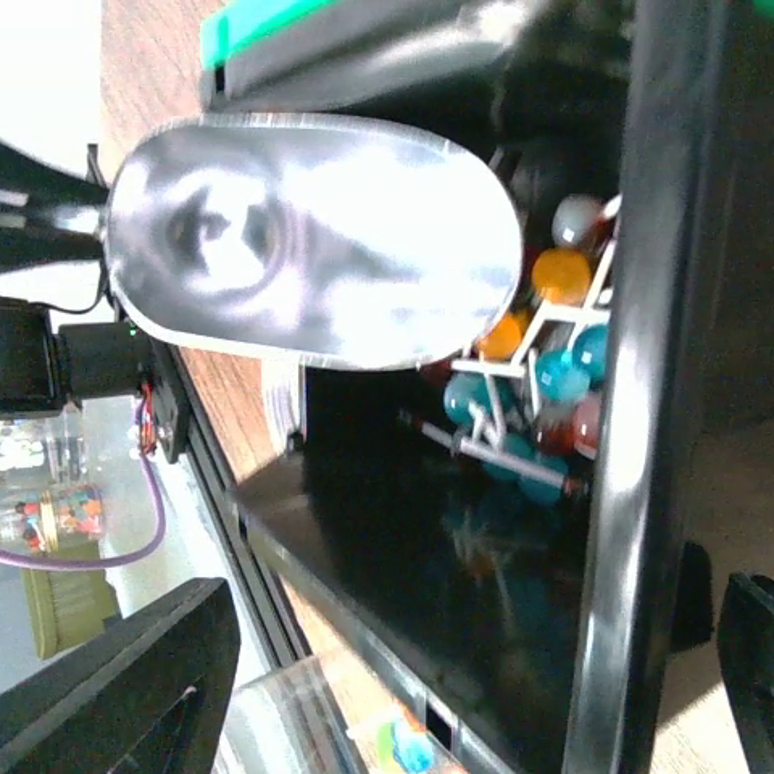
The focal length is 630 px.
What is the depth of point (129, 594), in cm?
77.4
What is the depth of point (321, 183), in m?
0.163
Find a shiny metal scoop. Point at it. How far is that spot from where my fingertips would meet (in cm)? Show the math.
Where the fingertips would meet: pixel (478, 614), depth ≈ 9.5 cm
Shiny metal scoop: pixel (347, 242), depth ≈ 16.6 cm
Forward = object depth − fingertip depth = 16.6 − 9.5 = 7.1 cm
Right of the fingertips ≈ -3.3 cm
Down from the fingertips ≈ -7.2 cm
Straight-line distance = √(forward² + right² + down²) = √(7.1² + (-3.3)² + (-7.2)²) = 10.6 cm
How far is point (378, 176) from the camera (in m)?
0.154
